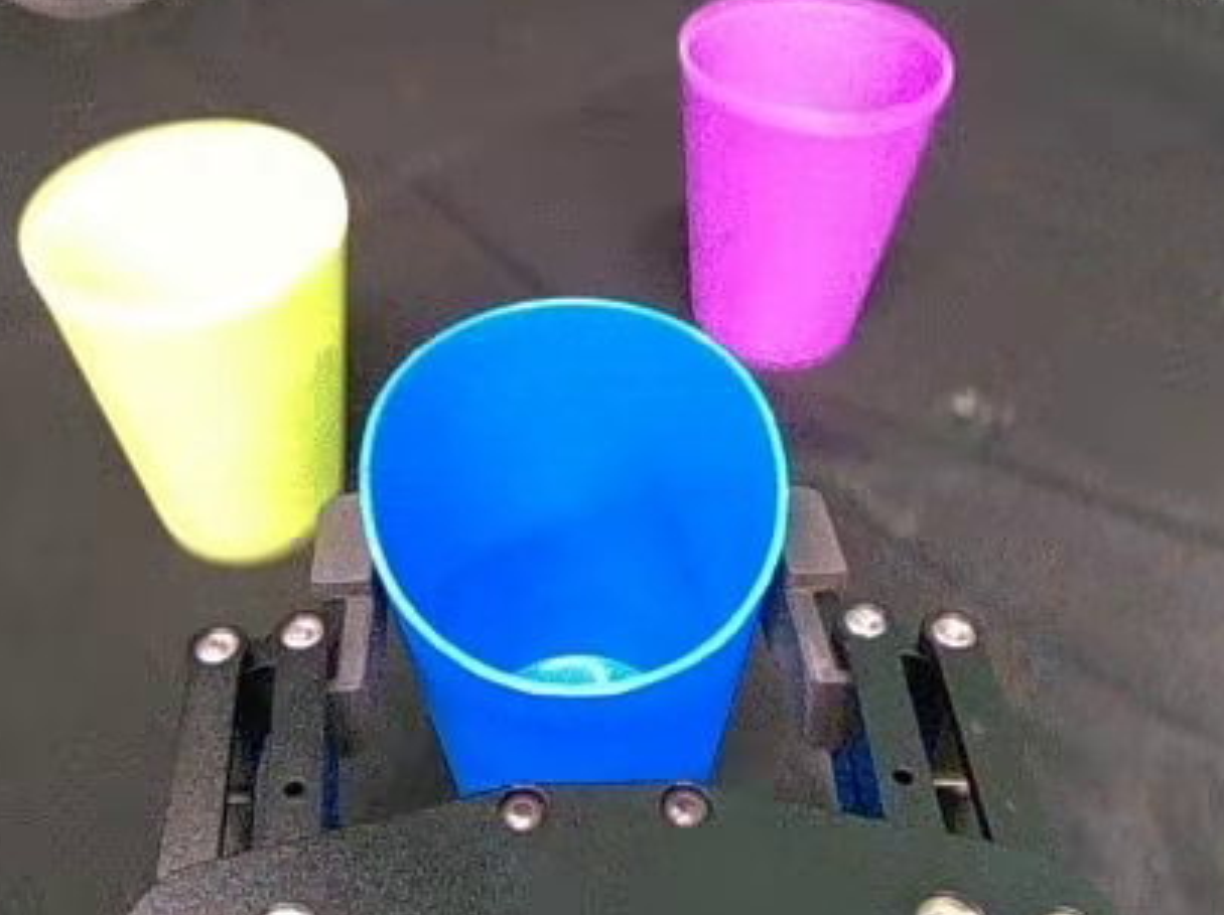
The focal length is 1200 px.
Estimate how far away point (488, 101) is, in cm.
42.7
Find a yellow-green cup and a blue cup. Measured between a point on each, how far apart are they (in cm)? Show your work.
Yellow-green cup: pixel (176, 249), depth: about 26.3 cm
Blue cup: pixel (575, 460), depth: about 20.6 cm
Difference in the image plane: about 9.3 cm
Depth difference = 26.3 - 20.6 = 5.7 cm
Distance = sqrt(difference in the image plane^2 + depth difference^2) = sqrt(9.3^2 + 5.7^2) = 10.9 cm
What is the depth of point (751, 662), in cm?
25.2
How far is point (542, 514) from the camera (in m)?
0.214
